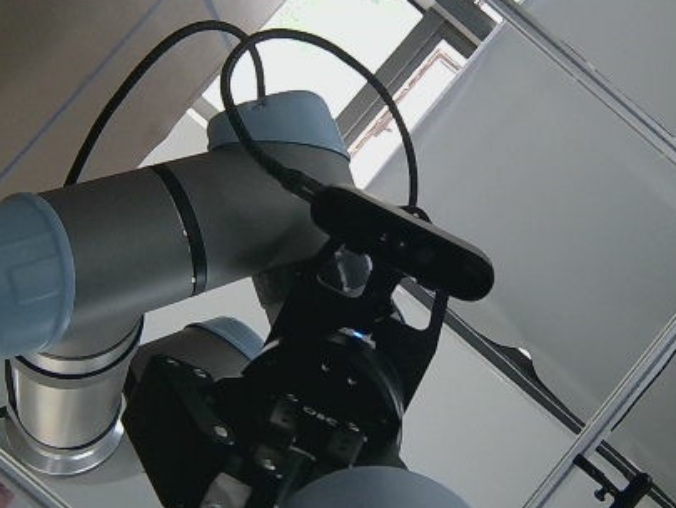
Does the surface at (419, 52) or the surface at (292, 102) sit farther from the camera? -> The surface at (419, 52).
Quick one: the surface at (127, 64) or the surface at (17, 99), which is farther out from the camera? -> The surface at (127, 64).
Figure out whether the surface at (558, 294) or the surface at (281, 253) is nearer the camera. -> The surface at (281, 253).
Would the surface at (174, 99) be more than 200 cm from the camera in this shot? Yes or no? -> No.
Roughly how far is the surface at (174, 99) from the surface at (127, 64) in the actual scene? Round it. -> 23 cm.
